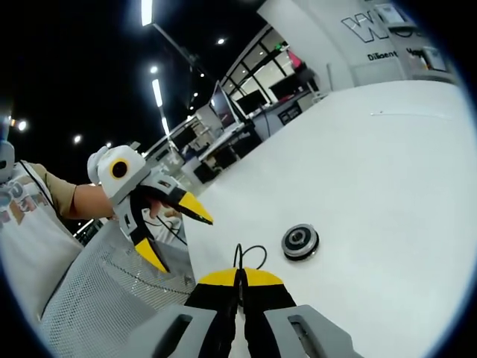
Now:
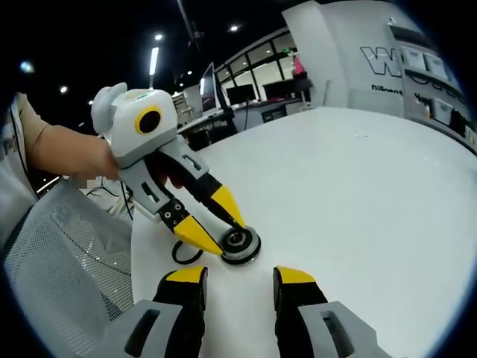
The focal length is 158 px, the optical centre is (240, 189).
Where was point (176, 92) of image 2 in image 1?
[189, 116]
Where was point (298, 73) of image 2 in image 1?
[297, 66]
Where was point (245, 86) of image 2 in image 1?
[253, 93]
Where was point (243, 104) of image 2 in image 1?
[257, 111]
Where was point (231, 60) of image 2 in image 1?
[230, 71]
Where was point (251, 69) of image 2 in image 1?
[252, 75]
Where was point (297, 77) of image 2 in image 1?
[298, 70]
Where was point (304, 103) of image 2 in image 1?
[313, 93]
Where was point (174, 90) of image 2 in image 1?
[187, 115]
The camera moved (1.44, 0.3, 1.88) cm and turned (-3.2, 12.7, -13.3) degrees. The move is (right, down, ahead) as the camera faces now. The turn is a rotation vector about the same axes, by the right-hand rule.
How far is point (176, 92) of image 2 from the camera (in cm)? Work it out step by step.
Match in image 1: (189, 116)
Lens distortion: too large to triangulate
Estimated depth ≈ 336.0 cm
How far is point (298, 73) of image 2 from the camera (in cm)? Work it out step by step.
Match in image 1: (297, 66)
Lens distortion: too large to triangulate
Estimated depth ≈ 172.5 cm
